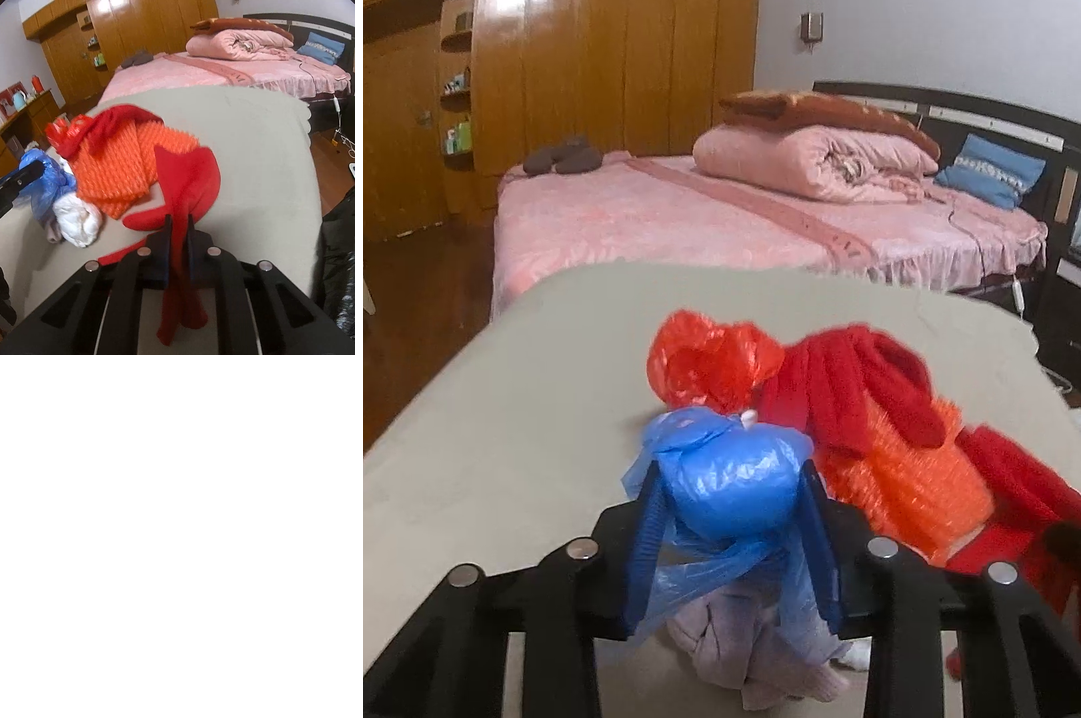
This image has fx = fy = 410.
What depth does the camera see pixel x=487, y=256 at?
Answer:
82.7 inches.
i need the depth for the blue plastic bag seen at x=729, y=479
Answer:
4.1 inches.
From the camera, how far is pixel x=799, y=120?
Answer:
38.2 inches.
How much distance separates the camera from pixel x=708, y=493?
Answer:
4.0 inches.
